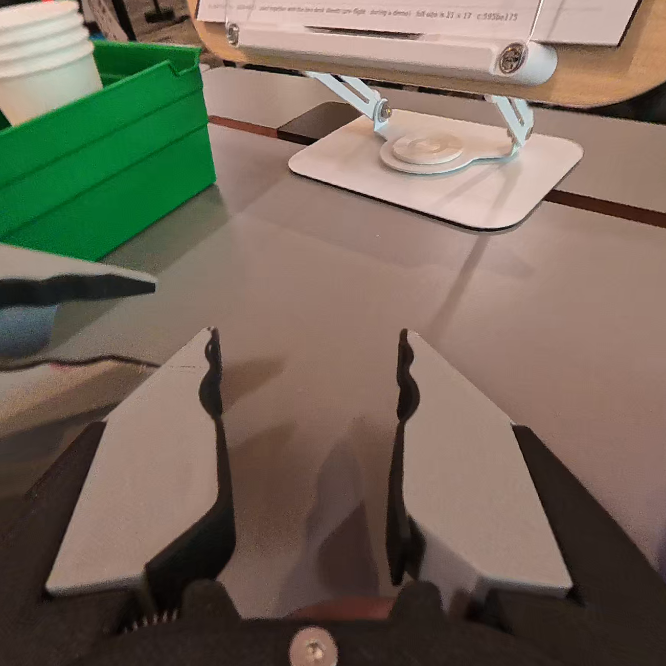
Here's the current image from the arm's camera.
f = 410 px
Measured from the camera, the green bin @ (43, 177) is 26.5 cm away.
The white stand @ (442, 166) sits 37.3 cm from the camera.
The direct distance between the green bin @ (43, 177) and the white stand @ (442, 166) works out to 30.2 cm.
